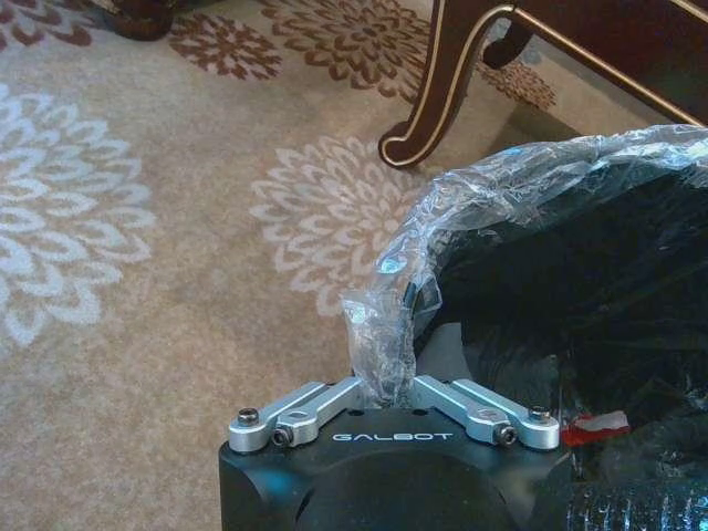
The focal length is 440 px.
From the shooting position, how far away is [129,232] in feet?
1.793

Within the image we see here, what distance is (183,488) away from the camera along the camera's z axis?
40.9cm

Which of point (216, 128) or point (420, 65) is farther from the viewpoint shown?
point (420, 65)

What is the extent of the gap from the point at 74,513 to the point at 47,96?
1.869 feet

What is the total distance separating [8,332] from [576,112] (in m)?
1.440

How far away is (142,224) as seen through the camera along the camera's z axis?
560mm

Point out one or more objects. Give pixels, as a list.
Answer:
- clear plastic liner (382, 352)

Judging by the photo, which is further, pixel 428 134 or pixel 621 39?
pixel 428 134

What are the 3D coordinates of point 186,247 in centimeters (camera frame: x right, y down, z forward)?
(-22.3, -3.3, 56.3)

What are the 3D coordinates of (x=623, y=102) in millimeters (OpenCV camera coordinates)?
(923, -598, 1518)

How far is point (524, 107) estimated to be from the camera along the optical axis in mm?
1186

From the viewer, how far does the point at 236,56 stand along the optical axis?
851mm

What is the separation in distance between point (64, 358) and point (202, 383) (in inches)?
5.41

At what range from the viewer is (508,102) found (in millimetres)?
1168

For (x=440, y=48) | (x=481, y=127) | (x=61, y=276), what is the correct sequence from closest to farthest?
(x=61, y=276) < (x=440, y=48) < (x=481, y=127)

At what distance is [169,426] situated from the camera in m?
0.435

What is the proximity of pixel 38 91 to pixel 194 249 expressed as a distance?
13.77 inches

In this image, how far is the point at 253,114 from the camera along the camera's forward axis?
0.768 metres
